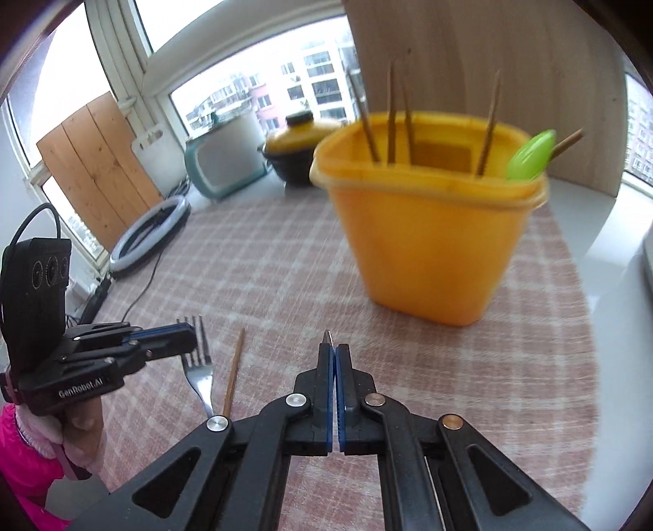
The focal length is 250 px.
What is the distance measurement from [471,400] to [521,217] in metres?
0.136

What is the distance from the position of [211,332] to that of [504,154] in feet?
1.088

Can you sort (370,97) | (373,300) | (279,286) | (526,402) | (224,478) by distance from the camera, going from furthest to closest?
(370,97), (279,286), (373,300), (526,402), (224,478)

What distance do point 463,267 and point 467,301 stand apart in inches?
1.62

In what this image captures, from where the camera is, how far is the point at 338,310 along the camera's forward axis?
0.780ft

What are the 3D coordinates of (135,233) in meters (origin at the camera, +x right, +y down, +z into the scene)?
(-0.523, -0.137, 0.523)

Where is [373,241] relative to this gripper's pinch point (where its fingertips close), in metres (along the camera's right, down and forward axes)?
(0.028, -0.063, 0.027)

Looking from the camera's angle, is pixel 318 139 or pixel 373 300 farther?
pixel 318 139

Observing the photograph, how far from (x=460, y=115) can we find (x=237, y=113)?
0.436 m

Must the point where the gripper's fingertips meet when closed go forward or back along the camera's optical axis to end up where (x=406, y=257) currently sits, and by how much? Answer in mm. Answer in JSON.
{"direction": "forward", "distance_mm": 21}

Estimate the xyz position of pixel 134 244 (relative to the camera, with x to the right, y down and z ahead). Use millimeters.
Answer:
(-510, -103, 511)

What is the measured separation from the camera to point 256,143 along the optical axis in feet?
1.498

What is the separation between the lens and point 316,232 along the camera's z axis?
321 millimetres

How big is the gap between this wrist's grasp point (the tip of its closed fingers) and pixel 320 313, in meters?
0.112

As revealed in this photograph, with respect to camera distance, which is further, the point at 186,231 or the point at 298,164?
the point at 186,231

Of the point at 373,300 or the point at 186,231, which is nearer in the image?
the point at 373,300

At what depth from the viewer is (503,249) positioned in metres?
0.113

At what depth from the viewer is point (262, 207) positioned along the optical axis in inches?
15.83

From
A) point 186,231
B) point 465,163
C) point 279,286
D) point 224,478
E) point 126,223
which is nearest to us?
point 224,478

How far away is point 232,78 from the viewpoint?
21.26 inches

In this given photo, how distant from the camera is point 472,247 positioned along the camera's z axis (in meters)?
0.117

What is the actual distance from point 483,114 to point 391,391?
43.1 centimetres

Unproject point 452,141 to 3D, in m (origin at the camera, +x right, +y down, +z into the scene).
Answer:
(0.102, -0.116, 0.163)

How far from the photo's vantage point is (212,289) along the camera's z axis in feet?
1.003

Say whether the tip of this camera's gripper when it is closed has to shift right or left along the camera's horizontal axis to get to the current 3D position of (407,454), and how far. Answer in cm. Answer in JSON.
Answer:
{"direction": "right", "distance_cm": 1.9}

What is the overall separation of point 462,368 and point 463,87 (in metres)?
0.410

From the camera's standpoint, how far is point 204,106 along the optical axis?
0.555 meters
